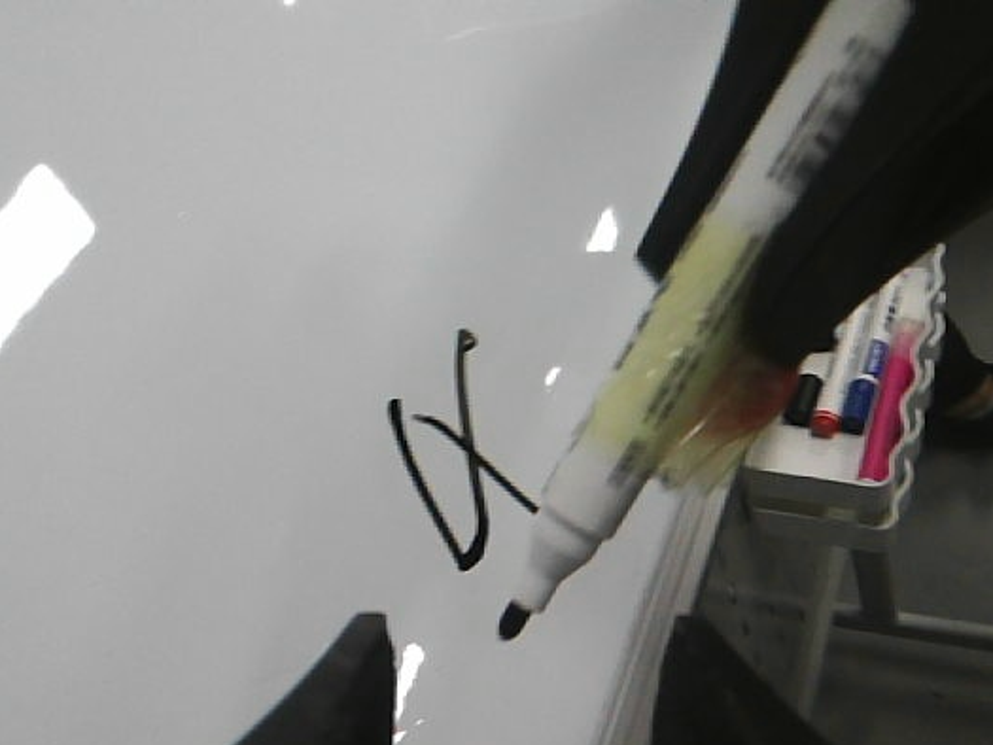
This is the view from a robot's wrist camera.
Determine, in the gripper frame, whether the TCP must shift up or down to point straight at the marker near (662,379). Shift up.
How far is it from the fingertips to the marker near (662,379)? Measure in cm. Approximately 6.6 cm.
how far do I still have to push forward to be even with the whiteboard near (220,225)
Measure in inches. 9.6 in more.
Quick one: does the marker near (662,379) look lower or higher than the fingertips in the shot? In the shot, the marker near (662,379) appears higher than the fingertips.
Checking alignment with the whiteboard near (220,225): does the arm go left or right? Left for the whiteboard near (220,225).
